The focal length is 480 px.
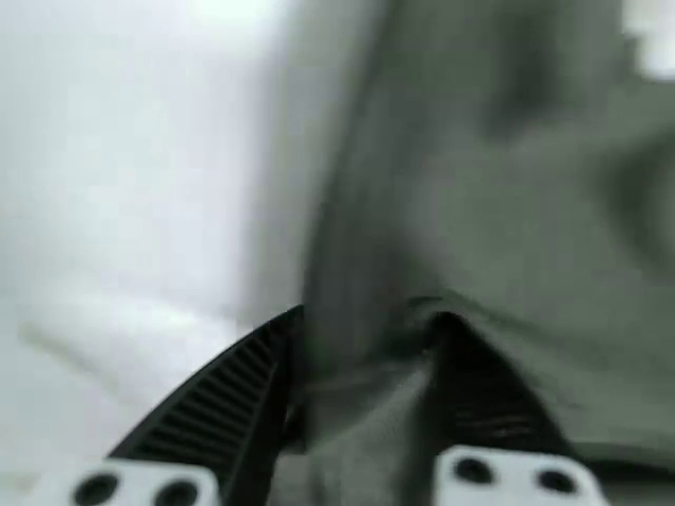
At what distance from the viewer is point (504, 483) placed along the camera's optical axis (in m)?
0.07

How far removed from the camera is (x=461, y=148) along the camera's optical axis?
10.6 centimetres

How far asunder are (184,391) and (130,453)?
0.054 ft

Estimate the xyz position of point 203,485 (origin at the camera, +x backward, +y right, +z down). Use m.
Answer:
(-0.071, -0.018, 0.035)

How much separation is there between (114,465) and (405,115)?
84 mm

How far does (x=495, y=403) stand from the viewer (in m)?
0.09

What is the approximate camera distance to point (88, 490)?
0.07 meters

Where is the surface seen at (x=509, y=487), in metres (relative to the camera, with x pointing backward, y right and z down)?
(-0.070, 0.027, 0.035)

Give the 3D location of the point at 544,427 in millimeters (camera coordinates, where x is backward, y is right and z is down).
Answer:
(-85, 38, 32)

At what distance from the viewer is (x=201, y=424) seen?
0.286 feet

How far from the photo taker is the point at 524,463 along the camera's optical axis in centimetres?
7.4

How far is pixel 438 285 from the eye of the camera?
0.12 m

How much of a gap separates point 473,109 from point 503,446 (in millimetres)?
66

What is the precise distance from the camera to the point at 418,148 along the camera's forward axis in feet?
0.35

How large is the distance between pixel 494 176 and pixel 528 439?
2.20 inches

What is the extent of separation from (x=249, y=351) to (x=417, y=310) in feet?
0.15

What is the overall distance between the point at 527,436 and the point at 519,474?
1.1cm

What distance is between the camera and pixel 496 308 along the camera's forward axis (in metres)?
0.13
